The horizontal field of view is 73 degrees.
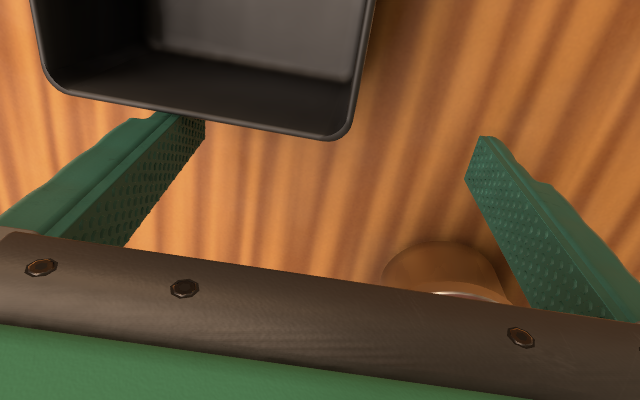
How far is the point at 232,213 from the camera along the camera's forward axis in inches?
11.04

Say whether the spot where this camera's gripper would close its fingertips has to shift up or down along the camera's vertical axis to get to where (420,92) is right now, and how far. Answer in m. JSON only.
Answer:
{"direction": "up", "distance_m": 0.026}

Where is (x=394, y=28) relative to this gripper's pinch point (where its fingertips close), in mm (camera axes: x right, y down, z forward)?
(28, -55, 7)

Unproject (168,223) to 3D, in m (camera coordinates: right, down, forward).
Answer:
(-0.103, 0.016, 0.292)

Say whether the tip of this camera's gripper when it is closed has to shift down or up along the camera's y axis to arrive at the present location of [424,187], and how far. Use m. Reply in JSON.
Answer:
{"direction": "down", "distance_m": 0.023}

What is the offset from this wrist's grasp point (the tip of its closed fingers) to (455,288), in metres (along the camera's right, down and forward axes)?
(0.060, 0.076, 0.014)

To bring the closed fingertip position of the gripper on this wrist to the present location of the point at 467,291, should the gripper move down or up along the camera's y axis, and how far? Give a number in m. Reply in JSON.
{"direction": "down", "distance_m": 0.077}

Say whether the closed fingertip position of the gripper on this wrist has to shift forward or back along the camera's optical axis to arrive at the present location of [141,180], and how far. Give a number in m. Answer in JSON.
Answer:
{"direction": "back", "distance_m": 0.070}

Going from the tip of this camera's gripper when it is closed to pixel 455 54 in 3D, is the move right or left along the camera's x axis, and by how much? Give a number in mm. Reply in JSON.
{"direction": "right", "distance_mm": 58}

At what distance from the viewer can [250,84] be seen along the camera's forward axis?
202mm

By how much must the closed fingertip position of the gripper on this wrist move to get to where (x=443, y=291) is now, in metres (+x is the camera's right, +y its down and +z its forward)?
(0.054, 0.077, 0.013)

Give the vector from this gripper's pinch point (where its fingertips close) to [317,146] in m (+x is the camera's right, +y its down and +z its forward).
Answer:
(-0.011, -0.001, 0.043)

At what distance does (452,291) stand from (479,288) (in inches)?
0.61

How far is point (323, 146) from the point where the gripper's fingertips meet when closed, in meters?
0.044

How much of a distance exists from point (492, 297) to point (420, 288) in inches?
1.41

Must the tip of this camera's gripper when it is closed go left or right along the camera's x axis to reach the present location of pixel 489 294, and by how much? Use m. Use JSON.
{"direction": "right", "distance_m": 0.077}

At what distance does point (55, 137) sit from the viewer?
0.887ft

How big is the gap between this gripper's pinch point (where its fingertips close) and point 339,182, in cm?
5.7

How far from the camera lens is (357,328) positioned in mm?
71
